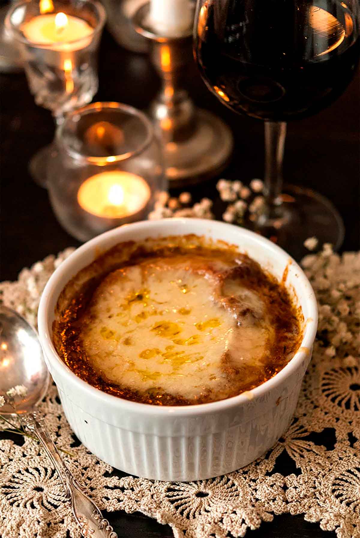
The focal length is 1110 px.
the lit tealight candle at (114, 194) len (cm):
3.7
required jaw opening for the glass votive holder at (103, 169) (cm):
5.9
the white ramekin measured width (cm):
10.8
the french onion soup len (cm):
10.2
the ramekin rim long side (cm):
10.6
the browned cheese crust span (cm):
10.3
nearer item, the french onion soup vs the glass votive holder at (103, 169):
french onion soup
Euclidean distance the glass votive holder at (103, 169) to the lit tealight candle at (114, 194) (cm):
2.1
